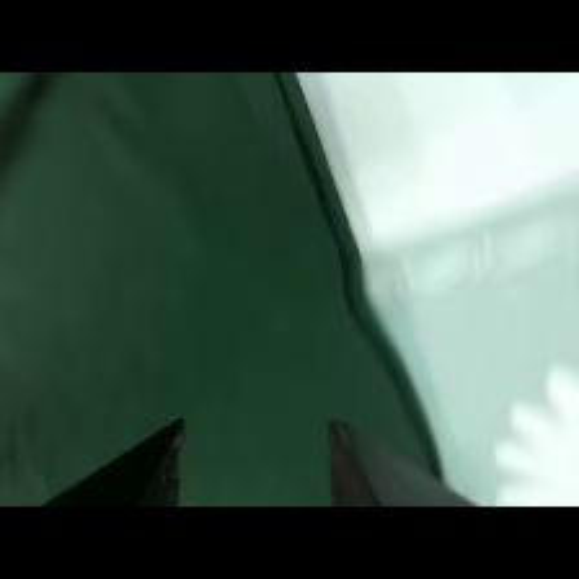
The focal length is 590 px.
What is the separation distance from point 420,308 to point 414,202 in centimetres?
4.7

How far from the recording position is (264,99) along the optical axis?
0.28 metres

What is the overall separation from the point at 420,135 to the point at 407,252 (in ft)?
0.16

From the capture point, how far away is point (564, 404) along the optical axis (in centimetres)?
24.4

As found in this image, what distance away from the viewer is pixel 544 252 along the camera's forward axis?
0.774ft

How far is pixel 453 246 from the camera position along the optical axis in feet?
0.83

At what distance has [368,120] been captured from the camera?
10.36 inches

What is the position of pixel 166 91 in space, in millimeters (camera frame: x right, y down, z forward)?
(-42, -114, 293)

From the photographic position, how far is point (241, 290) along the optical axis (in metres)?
0.29

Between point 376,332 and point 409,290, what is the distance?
2.7cm

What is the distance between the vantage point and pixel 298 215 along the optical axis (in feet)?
0.94

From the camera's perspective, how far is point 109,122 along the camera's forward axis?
0.30 m

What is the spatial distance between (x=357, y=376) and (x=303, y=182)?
0.10 meters

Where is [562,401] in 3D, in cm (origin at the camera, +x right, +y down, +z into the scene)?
(12.7, 3.3, 24.4)

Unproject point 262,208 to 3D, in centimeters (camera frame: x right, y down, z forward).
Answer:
(0.5, -5.5, 28.8)

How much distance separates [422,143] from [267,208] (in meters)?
0.08

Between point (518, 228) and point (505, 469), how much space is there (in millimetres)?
106

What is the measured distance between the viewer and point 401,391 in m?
0.28
